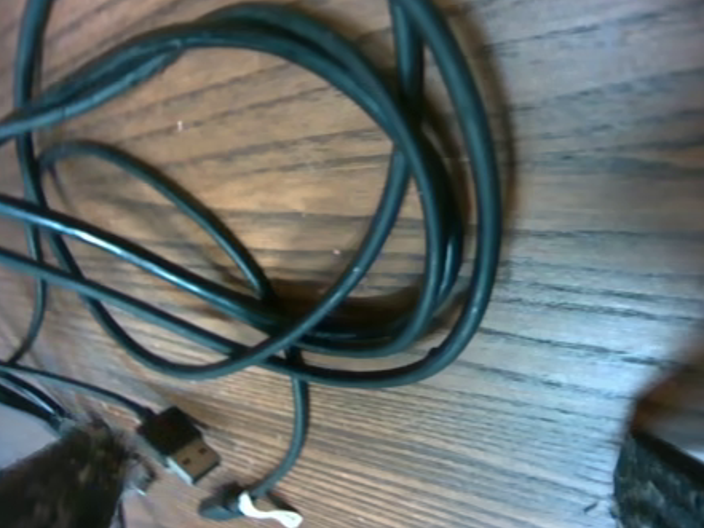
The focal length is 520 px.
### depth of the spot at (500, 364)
approx. 10.4 centimetres

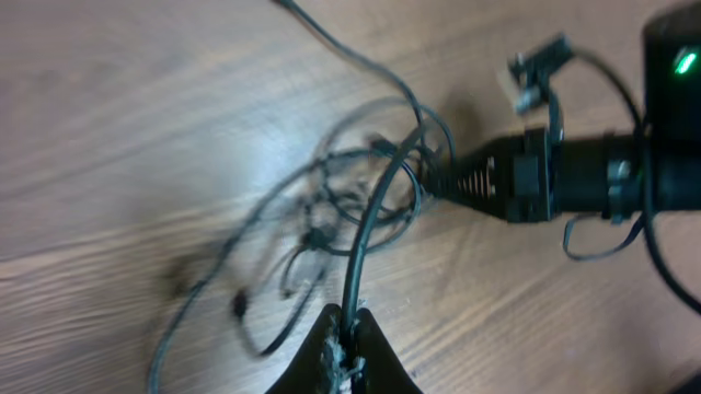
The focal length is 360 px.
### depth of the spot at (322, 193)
approx. 30.9 centimetres

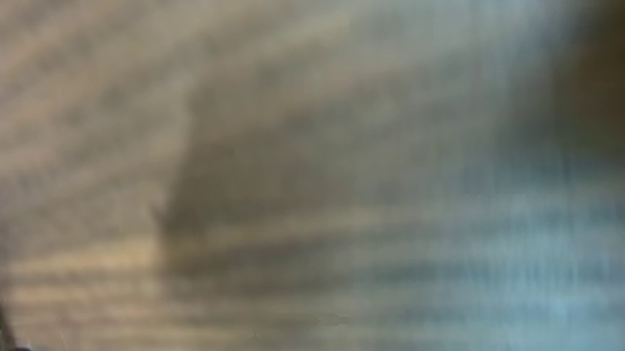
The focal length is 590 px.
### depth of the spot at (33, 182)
approx. 13.1 centimetres

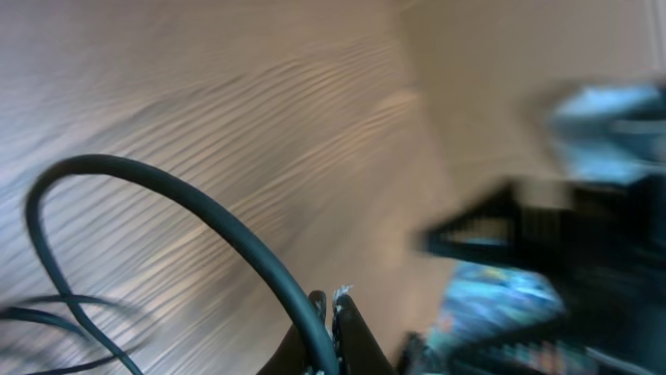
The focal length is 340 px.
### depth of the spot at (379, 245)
approx. 55.3 centimetres

